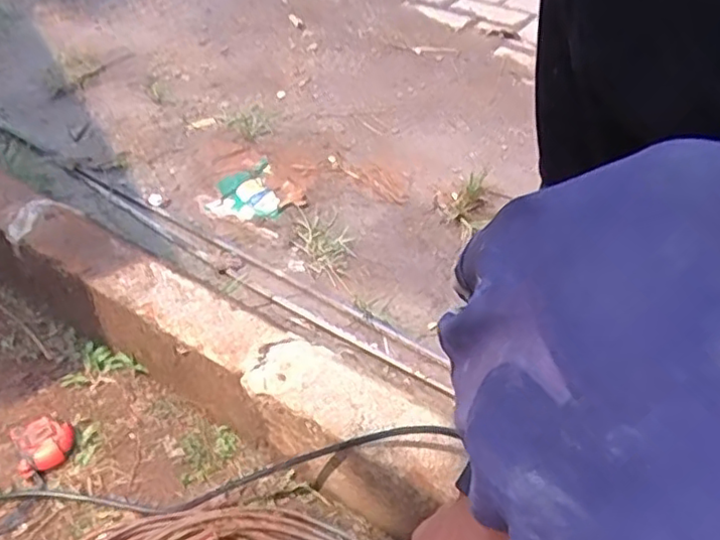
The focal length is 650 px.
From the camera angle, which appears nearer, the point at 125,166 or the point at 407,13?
the point at 125,166

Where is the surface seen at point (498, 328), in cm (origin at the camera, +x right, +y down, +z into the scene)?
(4.0, 1.7, 18.7)

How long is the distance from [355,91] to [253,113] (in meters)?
0.22

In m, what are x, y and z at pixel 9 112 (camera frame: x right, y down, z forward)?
(-0.671, -0.302, 1.243)

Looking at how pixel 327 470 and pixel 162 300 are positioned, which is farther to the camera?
pixel 162 300

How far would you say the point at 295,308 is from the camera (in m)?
0.89

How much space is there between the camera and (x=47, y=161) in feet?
3.57

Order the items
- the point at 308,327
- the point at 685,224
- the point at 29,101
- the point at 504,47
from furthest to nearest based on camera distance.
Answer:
the point at 504,47
the point at 29,101
the point at 308,327
the point at 685,224

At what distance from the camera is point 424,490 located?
59.3cm

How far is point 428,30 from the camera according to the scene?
1568 mm

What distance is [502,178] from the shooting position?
1.11 m

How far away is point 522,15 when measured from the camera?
161.1cm

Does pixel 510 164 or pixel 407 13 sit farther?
pixel 407 13

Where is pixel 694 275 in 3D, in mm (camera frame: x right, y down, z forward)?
(79, 1, 154)

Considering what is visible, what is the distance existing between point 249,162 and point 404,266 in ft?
1.21

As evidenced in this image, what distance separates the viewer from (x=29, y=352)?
0.86 metres

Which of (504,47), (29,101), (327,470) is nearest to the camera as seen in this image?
(327,470)

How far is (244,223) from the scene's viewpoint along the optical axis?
1024 millimetres

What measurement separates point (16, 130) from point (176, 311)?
689 millimetres

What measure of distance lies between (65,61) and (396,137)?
754 millimetres

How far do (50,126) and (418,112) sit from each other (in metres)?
0.69

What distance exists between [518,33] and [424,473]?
1.24 meters

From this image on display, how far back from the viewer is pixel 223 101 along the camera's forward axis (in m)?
1.30
